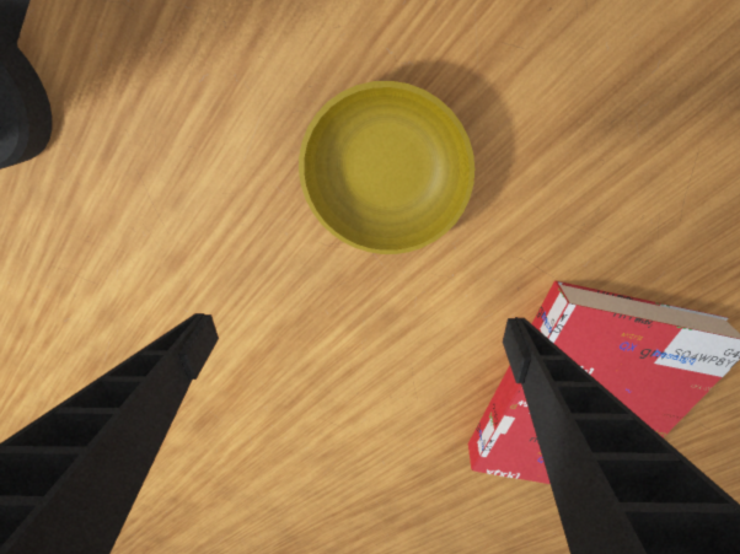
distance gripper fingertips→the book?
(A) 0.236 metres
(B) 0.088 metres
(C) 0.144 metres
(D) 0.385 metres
(A)
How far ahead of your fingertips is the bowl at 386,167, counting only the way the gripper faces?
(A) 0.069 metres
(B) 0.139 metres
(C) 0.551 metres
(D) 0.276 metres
(B)
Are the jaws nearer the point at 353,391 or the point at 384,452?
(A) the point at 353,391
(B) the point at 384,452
(A)
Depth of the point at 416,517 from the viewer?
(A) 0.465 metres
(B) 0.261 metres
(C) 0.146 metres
(A)
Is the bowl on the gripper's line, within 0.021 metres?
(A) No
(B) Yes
(B)
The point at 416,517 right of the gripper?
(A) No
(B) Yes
(B)
